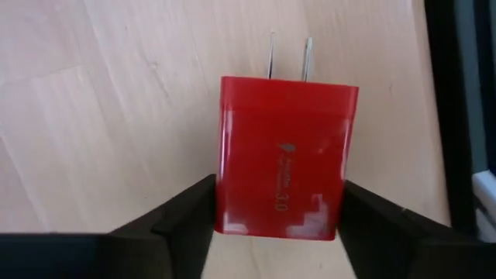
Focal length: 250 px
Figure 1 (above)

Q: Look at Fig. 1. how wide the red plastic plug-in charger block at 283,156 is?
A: The red plastic plug-in charger block at 283,156: about 1.7 inches.
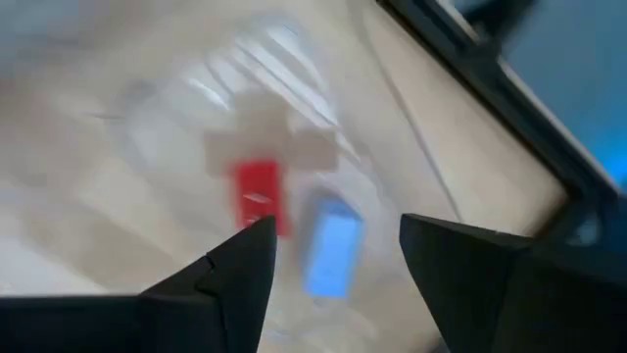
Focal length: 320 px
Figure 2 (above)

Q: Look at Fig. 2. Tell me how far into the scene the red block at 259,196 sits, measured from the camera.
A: Approximately 7.2 inches.
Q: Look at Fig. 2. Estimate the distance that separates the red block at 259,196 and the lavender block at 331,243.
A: It comes to 2.2 inches.
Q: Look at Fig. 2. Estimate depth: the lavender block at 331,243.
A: Looks like 7.9 inches.
